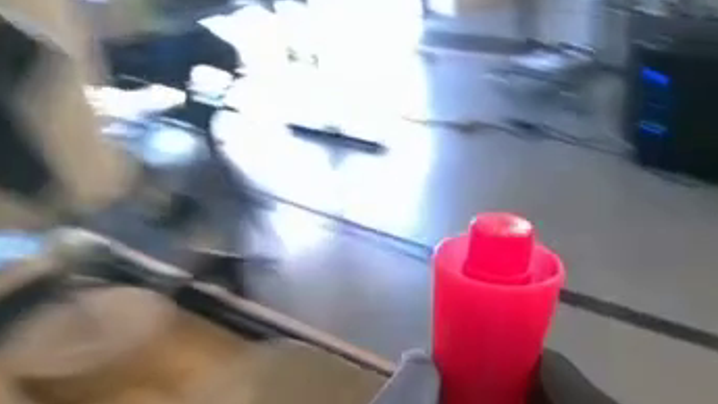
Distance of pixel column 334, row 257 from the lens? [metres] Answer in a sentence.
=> The distance from the camera to pixel column 334, row 257 is 2.6 m.
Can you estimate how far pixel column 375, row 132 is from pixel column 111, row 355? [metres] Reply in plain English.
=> Straight-line distance, pixel column 111, row 355 to pixel column 375, row 132: 3.2 m.
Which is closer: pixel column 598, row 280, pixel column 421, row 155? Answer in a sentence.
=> Checking pixel column 598, row 280 against pixel column 421, row 155, the one with less depth is pixel column 598, row 280.
